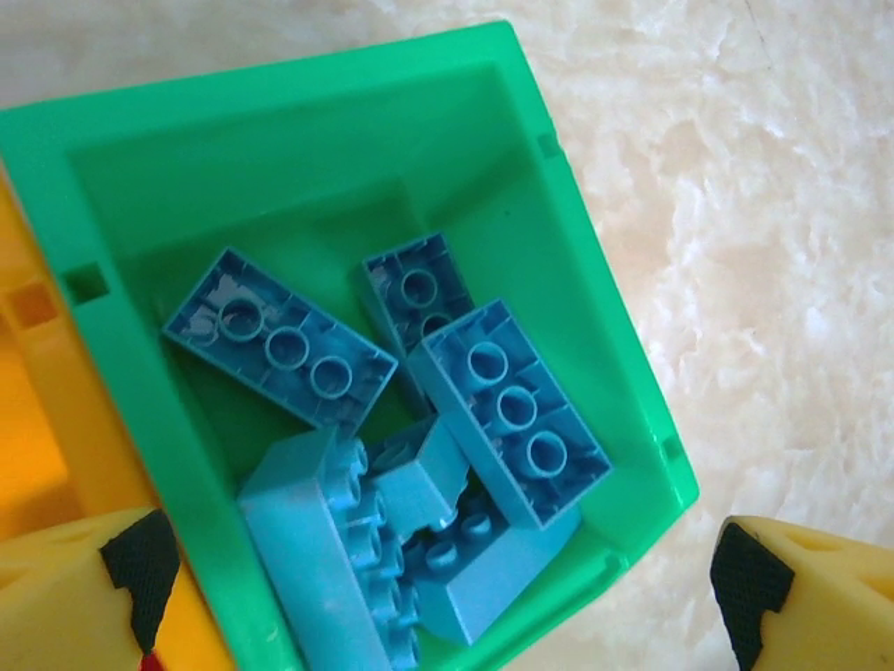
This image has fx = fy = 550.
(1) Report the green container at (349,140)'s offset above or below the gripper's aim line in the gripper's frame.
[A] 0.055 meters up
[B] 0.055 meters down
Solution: A
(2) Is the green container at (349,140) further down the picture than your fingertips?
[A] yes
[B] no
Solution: B
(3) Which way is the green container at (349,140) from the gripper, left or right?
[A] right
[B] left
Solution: B
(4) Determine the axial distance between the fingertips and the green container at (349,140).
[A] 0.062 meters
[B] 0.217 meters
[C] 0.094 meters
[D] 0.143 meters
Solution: C
